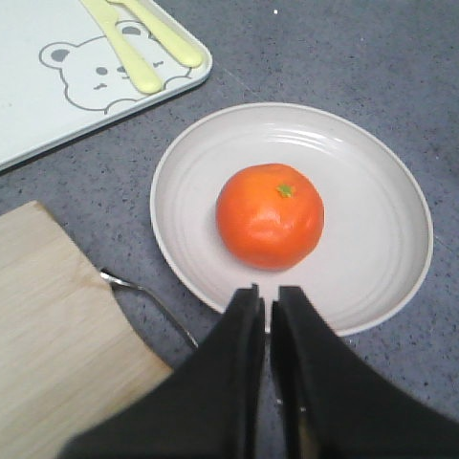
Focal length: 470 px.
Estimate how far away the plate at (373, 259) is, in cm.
32.4
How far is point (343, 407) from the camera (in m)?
0.068
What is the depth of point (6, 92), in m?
0.369
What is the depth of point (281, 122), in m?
0.389
